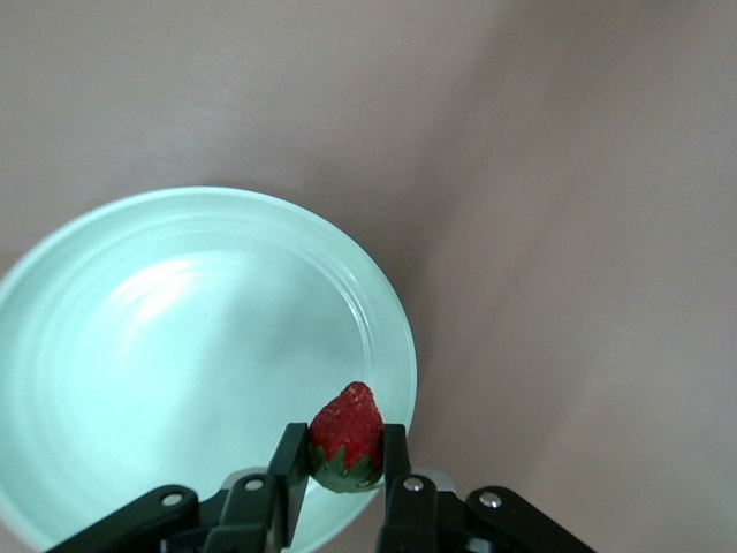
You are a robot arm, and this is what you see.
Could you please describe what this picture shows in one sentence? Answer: A black two-fingered gripper holds a red strawberry with green leaves near the edge of a pale mint-green plate on a plain, light brownish-grey surface.
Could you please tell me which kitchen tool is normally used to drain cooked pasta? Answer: A colander
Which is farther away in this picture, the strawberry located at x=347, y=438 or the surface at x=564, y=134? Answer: The surface at x=564, y=134
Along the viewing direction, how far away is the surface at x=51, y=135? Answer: 19.3 cm
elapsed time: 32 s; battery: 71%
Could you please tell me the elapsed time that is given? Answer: 32 s
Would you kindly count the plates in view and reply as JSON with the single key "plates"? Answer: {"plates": 1}
